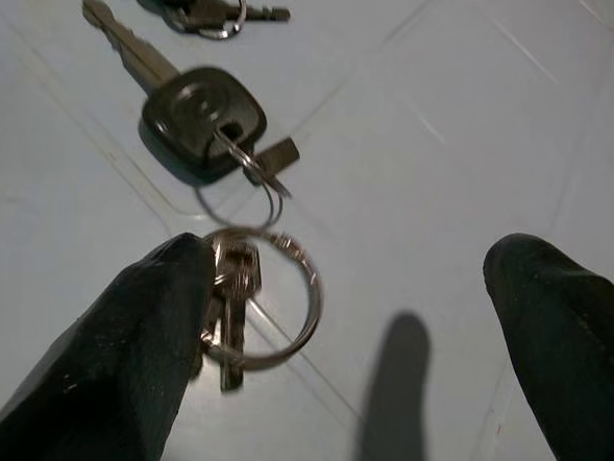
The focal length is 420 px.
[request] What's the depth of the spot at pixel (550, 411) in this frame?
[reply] Roughly 0.075 m from the viewpoint.
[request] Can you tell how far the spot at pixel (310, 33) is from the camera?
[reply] Close to 0.168 m.
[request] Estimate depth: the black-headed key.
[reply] About 0.121 m.
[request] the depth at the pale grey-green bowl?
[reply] This image doesn't seem to have a pale grey-green bowl in it.
